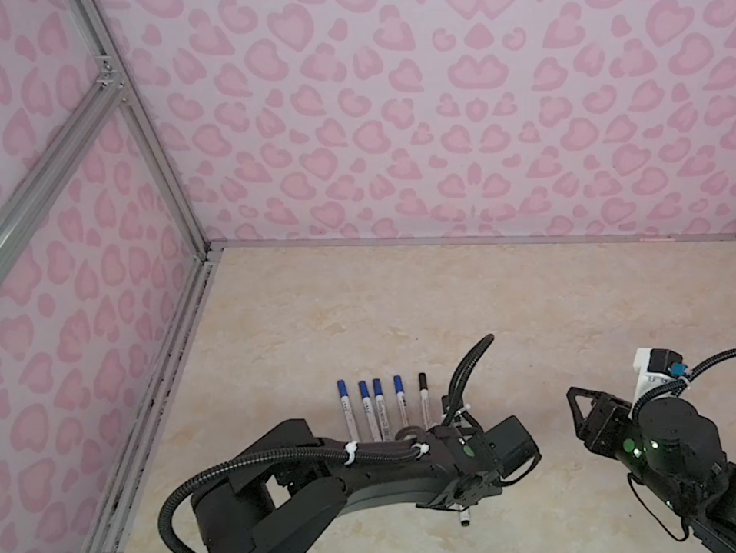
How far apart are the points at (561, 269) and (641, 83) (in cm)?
38.4
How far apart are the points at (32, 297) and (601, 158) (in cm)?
96.7
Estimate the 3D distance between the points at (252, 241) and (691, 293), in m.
0.929
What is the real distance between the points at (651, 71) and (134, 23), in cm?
84.6
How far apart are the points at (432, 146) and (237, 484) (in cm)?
76.3
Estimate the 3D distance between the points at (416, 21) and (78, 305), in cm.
69.3
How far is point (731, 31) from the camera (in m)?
0.931
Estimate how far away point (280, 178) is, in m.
1.144
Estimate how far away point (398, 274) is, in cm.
118.1
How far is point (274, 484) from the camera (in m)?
0.521
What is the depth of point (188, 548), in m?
0.486
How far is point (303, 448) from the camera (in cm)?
51.5
